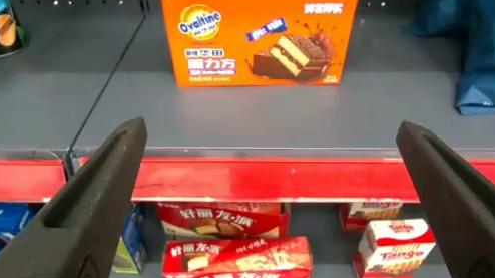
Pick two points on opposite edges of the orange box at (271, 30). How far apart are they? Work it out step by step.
True size: about 17.7 cm
Opposite edges: (168, 32), (350, 30)
Size in pixels = sqrt((350 - 168)^2 + (32 - 30)^2) = 182 px
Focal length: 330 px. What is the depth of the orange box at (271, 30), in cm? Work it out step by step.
Depth = focal length * true size / size in pixels = 330 * 17.7 / 182 = 32.1 cm
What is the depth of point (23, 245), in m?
0.069
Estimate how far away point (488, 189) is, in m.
0.085
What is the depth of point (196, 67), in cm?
34.3
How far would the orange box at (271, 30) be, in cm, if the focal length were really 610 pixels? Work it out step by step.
Depth = focal length * true size / size in pixels = 610 * 17.7 / 182 = 59.3 cm
